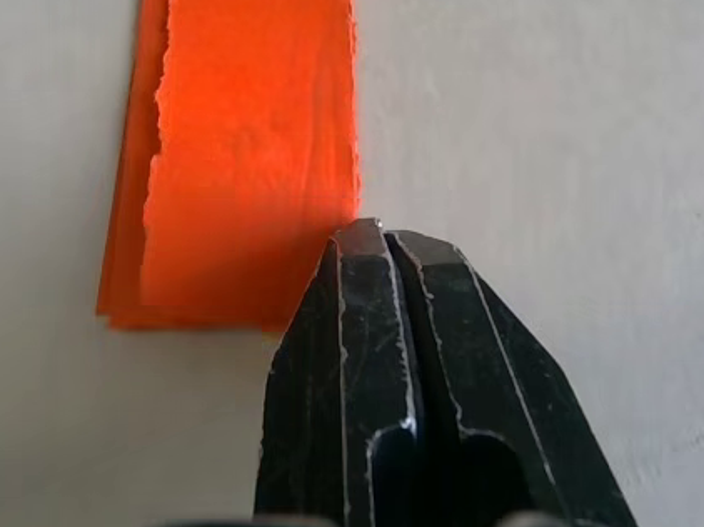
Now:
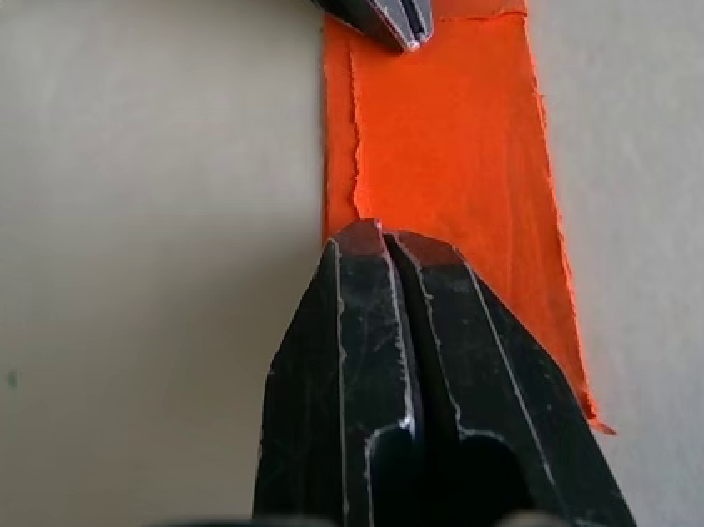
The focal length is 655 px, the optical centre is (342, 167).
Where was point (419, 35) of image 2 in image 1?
out of view
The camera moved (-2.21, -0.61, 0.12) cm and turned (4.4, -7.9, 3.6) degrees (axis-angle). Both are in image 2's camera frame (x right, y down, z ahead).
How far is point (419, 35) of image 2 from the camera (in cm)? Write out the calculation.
Same point in image 1: out of view, so can't triangulate
Depth by eye ≈ 12.2 cm
